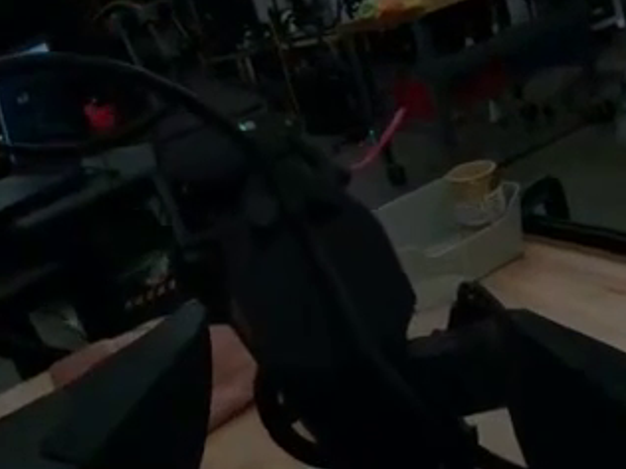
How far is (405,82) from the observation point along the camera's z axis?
3.586m

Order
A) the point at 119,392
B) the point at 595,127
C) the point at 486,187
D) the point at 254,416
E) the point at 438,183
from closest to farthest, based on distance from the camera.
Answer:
1. the point at 119,392
2. the point at 254,416
3. the point at 486,187
4. the point at 438,183
5. the point at 595,127

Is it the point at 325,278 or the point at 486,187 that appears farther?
the point at 486,187

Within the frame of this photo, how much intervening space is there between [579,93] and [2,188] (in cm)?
342.7

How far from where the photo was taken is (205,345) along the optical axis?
0.319 feet

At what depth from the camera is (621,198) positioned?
283.0cm

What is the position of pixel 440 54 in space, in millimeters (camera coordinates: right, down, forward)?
(679, -960, 3414)

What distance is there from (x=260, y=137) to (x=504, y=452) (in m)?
0.335

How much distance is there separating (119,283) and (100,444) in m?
1.160

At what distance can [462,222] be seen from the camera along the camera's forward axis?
77.1 centimetres

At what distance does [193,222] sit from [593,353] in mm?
213

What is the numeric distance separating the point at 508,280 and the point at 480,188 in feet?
0.354

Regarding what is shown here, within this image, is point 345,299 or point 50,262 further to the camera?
point 50,262

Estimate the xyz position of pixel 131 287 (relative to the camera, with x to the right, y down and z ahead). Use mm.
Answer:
(-323, 95, 1144)

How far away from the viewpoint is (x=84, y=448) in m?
0.061

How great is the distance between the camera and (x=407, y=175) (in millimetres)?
3804

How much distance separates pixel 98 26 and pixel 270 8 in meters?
4.897

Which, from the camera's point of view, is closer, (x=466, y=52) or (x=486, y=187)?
(x=486, y=187)

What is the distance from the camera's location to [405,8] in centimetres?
318.7

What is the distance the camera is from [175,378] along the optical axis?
8.2cm

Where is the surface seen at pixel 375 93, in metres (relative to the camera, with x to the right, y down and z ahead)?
(0.374, -0.848, 3.871)

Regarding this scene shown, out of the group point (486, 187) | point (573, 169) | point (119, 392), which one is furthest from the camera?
point (573, 169)

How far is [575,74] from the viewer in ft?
12.430
